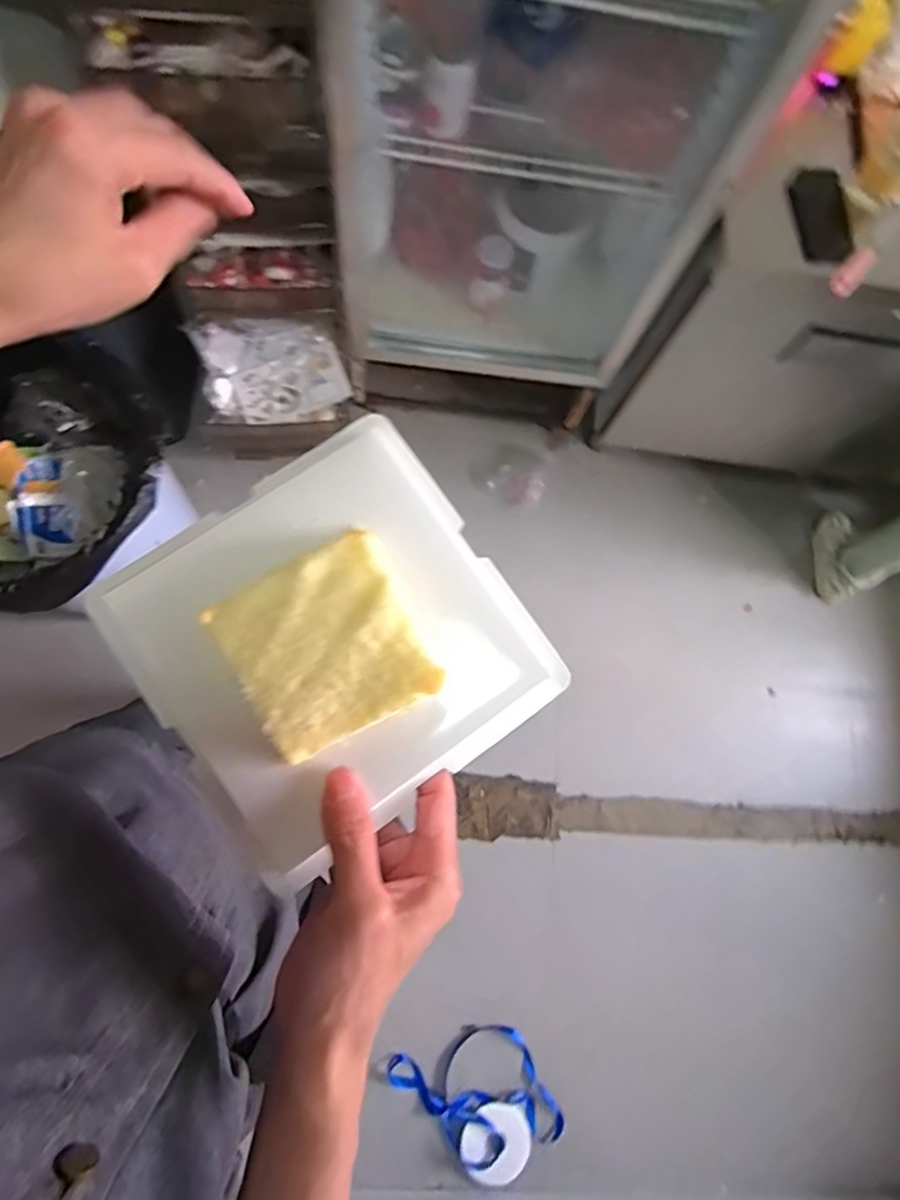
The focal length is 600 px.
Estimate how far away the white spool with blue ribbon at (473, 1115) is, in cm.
132.7
